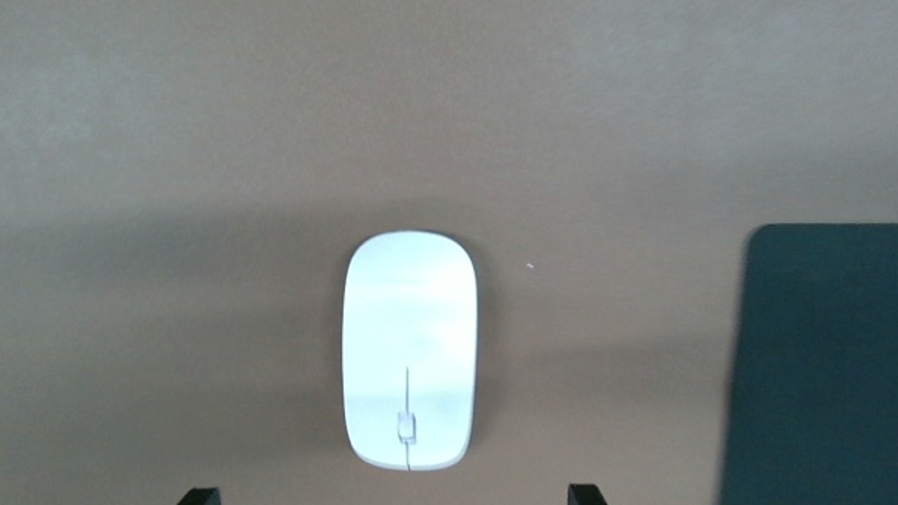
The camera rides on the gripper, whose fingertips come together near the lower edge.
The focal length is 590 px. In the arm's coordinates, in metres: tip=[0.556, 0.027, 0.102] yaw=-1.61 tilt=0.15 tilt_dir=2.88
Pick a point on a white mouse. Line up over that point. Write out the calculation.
White mouse: pixel (410, 281)
Where the gripper would land: (417, 367)
Error right in the picture ~ -0.002 m
Error up in the picture ~ 0.039 m
Picture right, in the arm's axes = (cos(yaw), sin(yaw)) = (cos(-1.61), sin(-1.61)) = (-0.039, -0.999)
Picture up, in the arm's axes = (-sin(yaw), cos(yaw)) = (0.999, -0.039)
Move = error right * picture right + error up * picture up = -0.002 * (-0.039, -0.999) + 0.039 * (0.999, -0.039) = (0.039, 0.000) m
Goal = tip + move = (0.556, 0.027) + (0.039, 0.000) = (0.595, 0.027) m
Length of the move = sqrt(0.039**2 + 0.000**2) = 0.039 m
Already lined up (within 0.02 m)? 0.039 >= 0.02, so no
